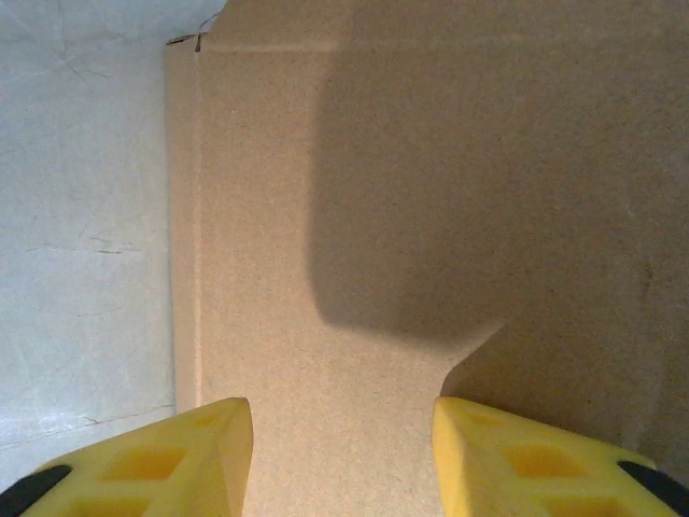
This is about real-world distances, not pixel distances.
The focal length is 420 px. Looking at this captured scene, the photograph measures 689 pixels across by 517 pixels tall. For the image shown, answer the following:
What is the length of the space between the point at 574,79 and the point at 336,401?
92mm

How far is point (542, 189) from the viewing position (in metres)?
0.08

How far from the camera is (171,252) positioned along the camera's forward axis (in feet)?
0.61

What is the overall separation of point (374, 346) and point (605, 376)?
1.95 inches

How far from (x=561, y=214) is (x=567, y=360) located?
2.7cm

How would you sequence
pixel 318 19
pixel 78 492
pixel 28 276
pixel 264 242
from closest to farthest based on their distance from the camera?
1. pixel 78 492
2. pixel 318 19
3. pixel 264 242
4. pixel 28 276

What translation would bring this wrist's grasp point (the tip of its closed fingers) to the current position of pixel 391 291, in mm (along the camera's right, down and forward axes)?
(12, -28, 7)

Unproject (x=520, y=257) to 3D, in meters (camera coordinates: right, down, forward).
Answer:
(0.035, 0.000, 0.080)

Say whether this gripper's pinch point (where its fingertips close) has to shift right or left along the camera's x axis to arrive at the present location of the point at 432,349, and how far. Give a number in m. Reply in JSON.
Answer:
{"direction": "right", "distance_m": 0.020}

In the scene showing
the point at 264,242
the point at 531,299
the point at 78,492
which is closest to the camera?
the point at 78,492

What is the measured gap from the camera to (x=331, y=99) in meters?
0.10

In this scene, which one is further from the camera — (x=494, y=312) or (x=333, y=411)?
(x=333, y=411)

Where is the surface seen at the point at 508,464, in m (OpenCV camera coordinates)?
(0.026, 0.031, 0.063)

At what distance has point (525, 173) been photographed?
0.08 metres

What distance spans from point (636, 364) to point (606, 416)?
0.037 ft

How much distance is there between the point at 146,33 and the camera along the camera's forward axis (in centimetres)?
15.5

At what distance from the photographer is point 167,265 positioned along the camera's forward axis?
0.19 m

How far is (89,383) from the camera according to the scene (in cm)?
18.0

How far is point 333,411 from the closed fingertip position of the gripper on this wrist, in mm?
26

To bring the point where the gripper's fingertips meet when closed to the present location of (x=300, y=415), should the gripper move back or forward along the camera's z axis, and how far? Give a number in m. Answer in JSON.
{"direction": "forward", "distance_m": 0.034}

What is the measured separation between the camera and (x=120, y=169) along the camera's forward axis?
163 mm

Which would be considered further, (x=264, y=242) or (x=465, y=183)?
(x=264, y=242)

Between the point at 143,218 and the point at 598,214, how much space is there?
163 mm

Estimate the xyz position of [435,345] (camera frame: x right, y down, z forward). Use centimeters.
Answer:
(2.2, 1.9, 9.4)

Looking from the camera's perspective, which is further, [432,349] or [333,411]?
[333,411]

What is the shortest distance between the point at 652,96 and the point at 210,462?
89 mm

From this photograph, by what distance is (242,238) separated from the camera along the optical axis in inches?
5.37
